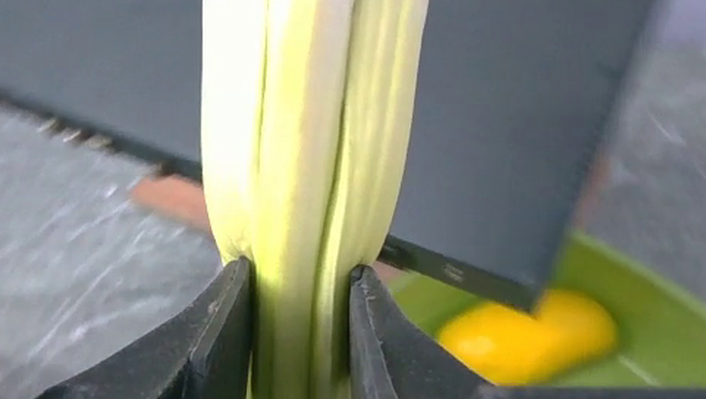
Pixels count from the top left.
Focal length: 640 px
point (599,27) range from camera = 27.0cm
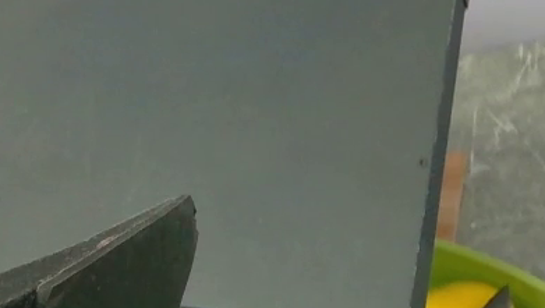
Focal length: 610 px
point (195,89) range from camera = 43.1cm
